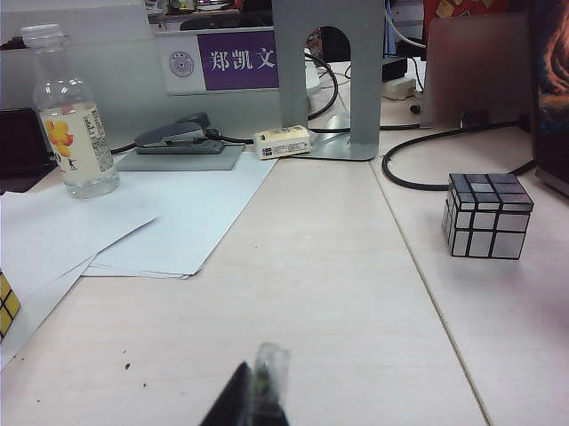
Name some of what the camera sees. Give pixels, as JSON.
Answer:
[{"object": "silver mirror cube", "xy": [487, 216]}]

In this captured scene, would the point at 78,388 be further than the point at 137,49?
No

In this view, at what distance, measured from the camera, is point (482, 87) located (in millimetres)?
644

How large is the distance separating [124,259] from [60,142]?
7.71 inches

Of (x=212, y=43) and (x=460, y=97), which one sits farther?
(x=460, y=97)

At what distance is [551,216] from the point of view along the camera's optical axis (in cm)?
42.0

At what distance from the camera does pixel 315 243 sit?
0.40 metres

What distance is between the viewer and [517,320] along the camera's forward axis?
30.0 cm

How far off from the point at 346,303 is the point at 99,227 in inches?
11.59

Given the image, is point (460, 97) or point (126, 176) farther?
point (460, 97)

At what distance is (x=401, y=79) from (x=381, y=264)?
1.901 ft

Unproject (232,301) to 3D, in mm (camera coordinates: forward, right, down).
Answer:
(337, -48, 75)

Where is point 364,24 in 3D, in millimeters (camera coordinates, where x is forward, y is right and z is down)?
(538, 98, -248)

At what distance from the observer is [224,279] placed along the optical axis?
1.191 feet

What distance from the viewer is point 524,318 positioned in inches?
11.88

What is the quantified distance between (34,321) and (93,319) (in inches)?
1.95

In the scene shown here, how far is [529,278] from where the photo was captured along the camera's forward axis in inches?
13.38

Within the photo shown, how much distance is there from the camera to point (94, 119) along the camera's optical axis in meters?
0.50
